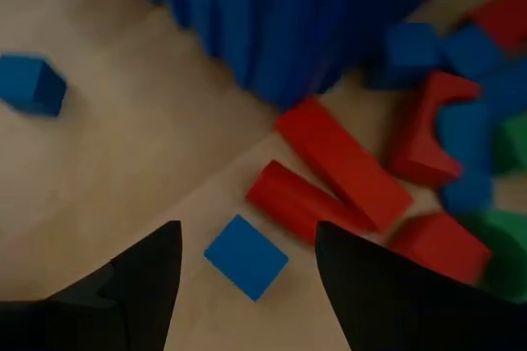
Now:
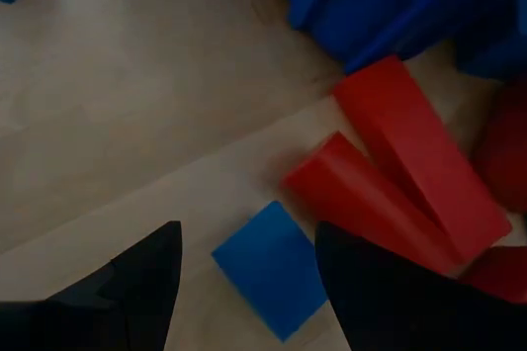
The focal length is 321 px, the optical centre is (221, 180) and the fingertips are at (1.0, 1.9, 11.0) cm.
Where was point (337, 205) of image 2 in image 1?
[282, 208]
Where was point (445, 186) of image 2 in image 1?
[360, 183]
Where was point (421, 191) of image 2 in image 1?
[343, 189]
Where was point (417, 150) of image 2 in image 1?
[336, 162]
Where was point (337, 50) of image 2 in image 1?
[272, 100]
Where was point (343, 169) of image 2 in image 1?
[280, 184]
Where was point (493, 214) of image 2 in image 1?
[400, 195]
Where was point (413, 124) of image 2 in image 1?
[331, 143]
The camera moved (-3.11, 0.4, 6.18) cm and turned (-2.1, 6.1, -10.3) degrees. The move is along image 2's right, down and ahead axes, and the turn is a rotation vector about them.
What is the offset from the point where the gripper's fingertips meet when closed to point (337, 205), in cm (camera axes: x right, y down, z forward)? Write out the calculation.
In image 1: (282, 208)
Lens distortion: small
Corrected for the turn = (282, 208) rotated by (2.1, -6.1, 10.3) degrees = (242, 203)
Shift in x = 242 - 337 = -95 px
Pixels from centre = 242 - 221 = 21 px
Depth = (focal length · move right - pixels from centre · move ahead) / shift = (321 · (-3.11) - 21 · 6.18) / (-95) = (-998.31 - 129.78) / (-95) = -1128.09 / (-95) = 11.9 cm
Right of the camera = (x - centre x) · depth / focal length = (337 - 221) · 11.9 / 321 = 4.3 cm
Down from the camera = (y - centre y) · depth / focal length = (205 - 180) · 11.9 / 321 = 0.9 cm
From the fingertips = (right, down, depth) - fingertips = (4.3, 0.9, 11.9) - (1.0, 1.9, 11.0) = (3.3, -1.0, 0.9) cm
Would closing now pinch that exact spot? maybe
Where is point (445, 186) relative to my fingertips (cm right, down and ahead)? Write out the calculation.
In image 1: (360, 183)
Lens distortion: small
Corrected for the turn = (360, 183) rotated by (2.1, -6.1, 10.3) degrees = (320, 192)
Shift in x = 320 - 445 = -125 px
Pixels from centre = 320 - 221 = 99 px
Depth = (focal length · move right - pixels from centre · move ahead) / shift = (321 · (-3.11) - 99 · 6.18) / (-125) = (-998.31 - 611.82) / (-125) = -1610.13 / (-125) = 12.9 cm
Right of the camera = (x - centre x) · depth / focal length = (445 - 221) · 12.9 / 321 = 9.0 cm
Down from the camera = (y - centre y) · depth / focal length = (186 - 180) · 12.9 / 321 = 0.2 cm
From the fingertips = (right, down, depth) - fingertips = (9.0, 0.2, 12.9) - (1.0, 1.9, 11.0) = (8.0, -1.7, 1.9) cm
Would closing now pinch that exact spot? no
